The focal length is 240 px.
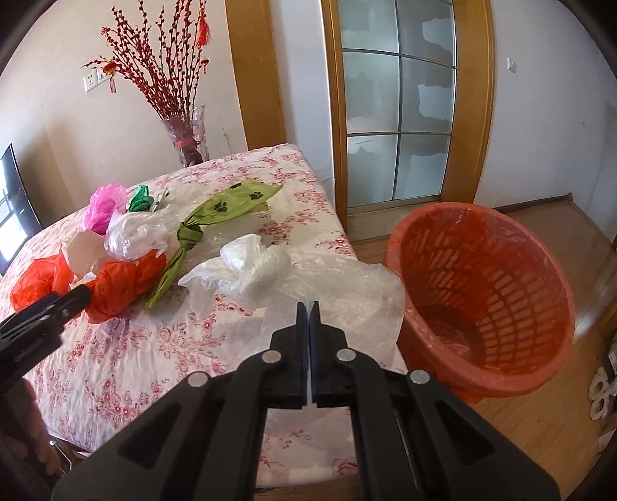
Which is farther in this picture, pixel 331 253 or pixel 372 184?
pixel 372 184

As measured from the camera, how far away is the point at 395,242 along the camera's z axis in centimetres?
26.0

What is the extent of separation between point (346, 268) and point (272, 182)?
0.280 metres

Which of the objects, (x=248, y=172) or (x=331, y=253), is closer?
(x=331, y=253)

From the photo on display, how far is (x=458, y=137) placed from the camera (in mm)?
1238

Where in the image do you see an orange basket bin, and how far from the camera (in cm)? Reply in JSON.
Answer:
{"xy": [486, 293], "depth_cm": 34.1}

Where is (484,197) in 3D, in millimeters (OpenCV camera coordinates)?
(1324, -402, 1369)

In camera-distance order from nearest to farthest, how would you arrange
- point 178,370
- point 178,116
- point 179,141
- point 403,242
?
point 178,370 → point 403,242 → point 178,116 → point 179,141

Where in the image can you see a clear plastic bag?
(247, 270)

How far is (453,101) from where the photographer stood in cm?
113.7

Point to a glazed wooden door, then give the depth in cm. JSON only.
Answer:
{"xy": [397, 100], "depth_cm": 112.7}

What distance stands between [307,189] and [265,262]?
9.80 inches

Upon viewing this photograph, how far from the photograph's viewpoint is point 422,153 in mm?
1390

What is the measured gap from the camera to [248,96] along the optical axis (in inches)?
29.54

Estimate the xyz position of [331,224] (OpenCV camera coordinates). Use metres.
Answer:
(0.029, -0.033, 0.282)

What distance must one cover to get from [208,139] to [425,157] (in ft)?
4.528

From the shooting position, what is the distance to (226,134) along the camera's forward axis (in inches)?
33.30

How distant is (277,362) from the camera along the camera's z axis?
74 millimetres

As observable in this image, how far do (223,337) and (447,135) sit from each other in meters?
1.795

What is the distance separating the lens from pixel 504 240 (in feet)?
0.928
